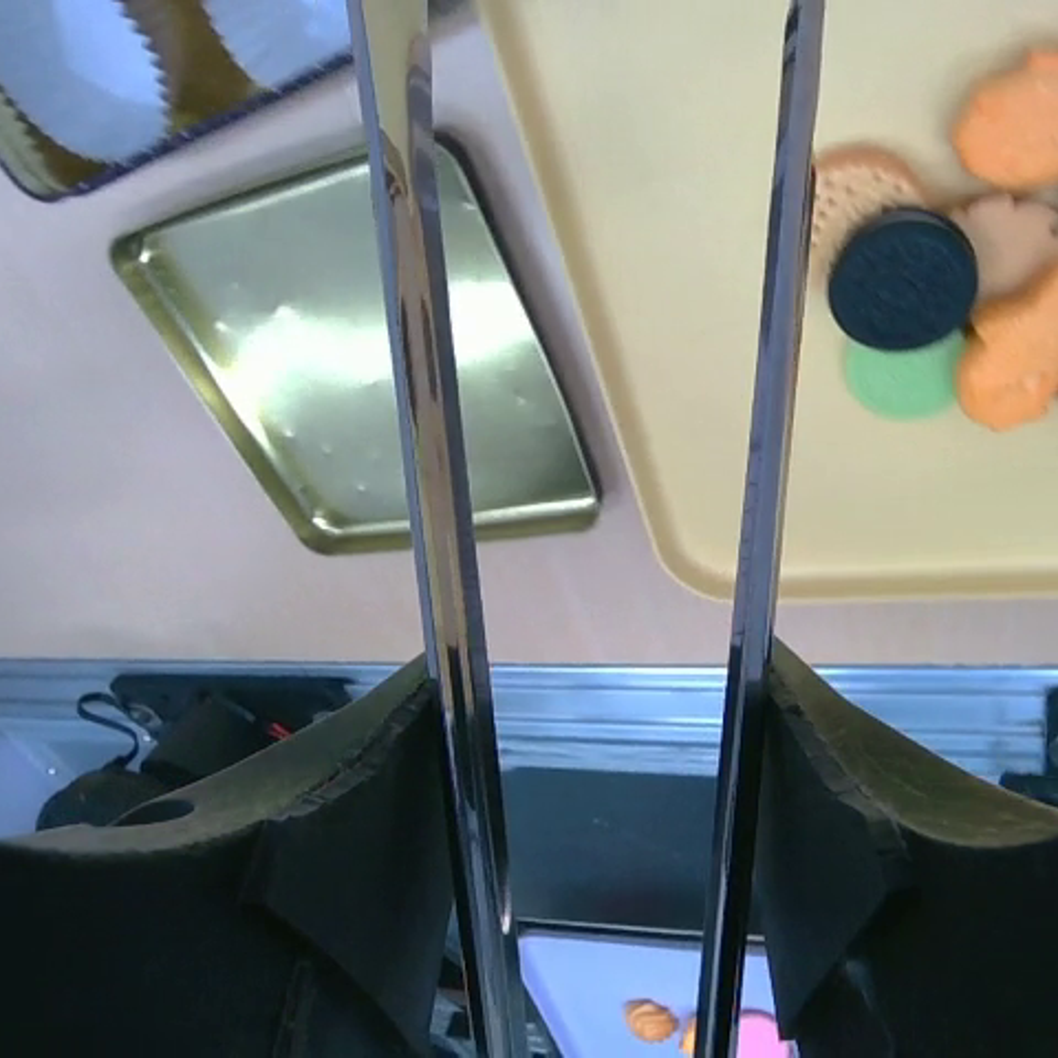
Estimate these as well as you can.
Quick one: is the black cookie near (907, 270) under 3 cm wide? -> Nope
Order the black cookie near (907, 270) and the green cookie near (907, 384) by distance to the camera: which is closest? Tell me briefly. -> The black cookie is closer.
Estimate the camera's range to the fish-shaped orange cookie near (1034, 126). Tell me briefly. -> That's 24.1 cm.
